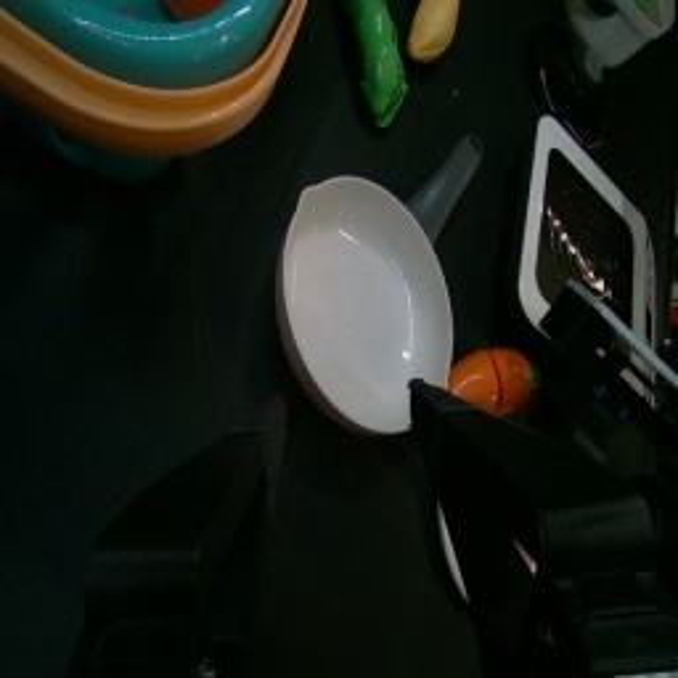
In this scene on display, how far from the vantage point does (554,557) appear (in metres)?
0.071

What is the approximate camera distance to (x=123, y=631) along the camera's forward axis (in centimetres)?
6.8

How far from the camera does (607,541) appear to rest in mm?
71

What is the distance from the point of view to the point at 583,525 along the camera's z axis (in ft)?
0.235

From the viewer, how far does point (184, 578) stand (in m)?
0.069
